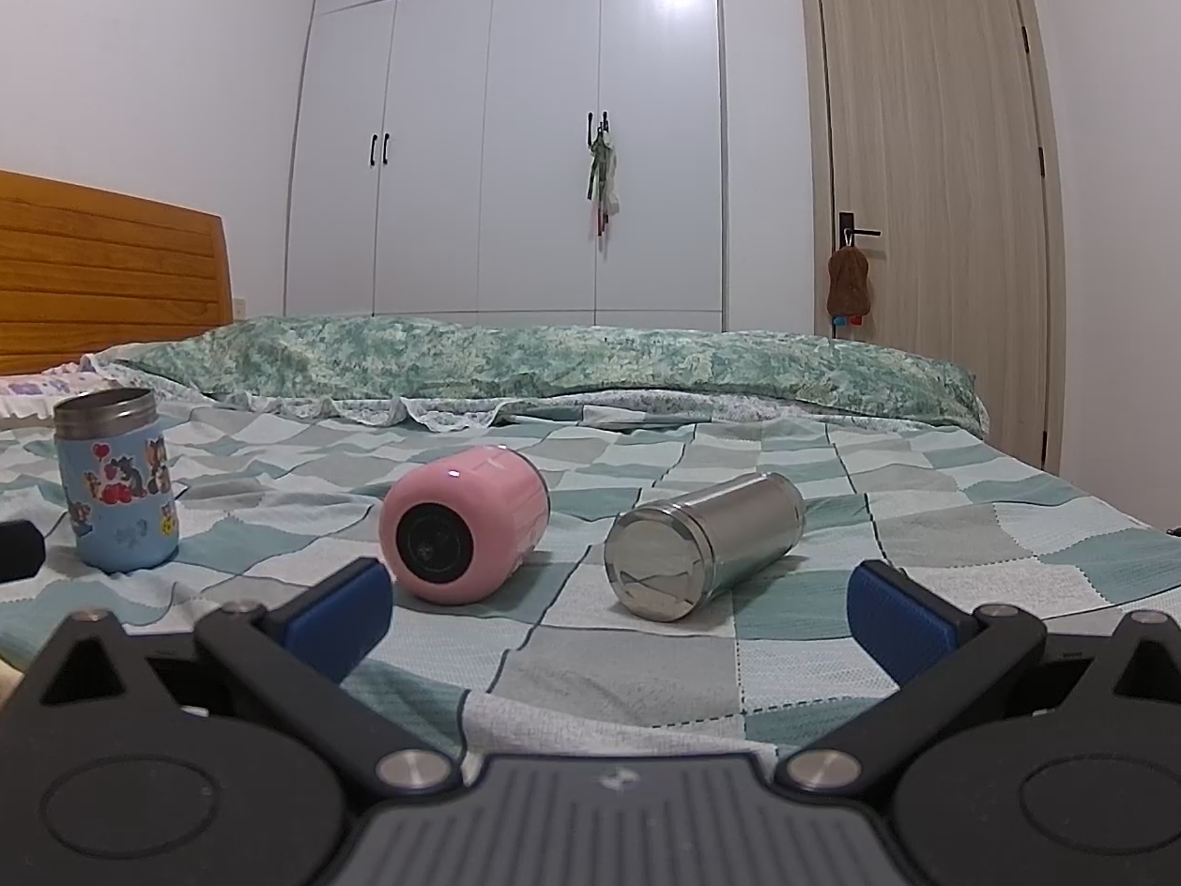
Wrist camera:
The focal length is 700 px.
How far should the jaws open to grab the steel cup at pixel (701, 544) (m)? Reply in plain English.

The real-world width of the steel cup at pixel (701, 544) is close to 0.058 m.

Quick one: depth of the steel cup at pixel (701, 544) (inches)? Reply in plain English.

From the lens, the steel cup at pixel (701, 544) is about 13.7 in away.

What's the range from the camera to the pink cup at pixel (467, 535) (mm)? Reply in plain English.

The pink cup at pixel (467, 535) has a depth from the camera of 361 mm.

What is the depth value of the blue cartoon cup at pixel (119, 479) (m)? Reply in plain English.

Measured from the camera, the blue cartoon cup at pixel (119, 479) is 0.357 m away.

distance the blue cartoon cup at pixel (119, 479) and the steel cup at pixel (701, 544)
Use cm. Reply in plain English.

Measured in 3D, the distance from the blue cartoon cup at pixel (119, 479) to the steel cup at pixel (701, 544) is 36.0 cm.

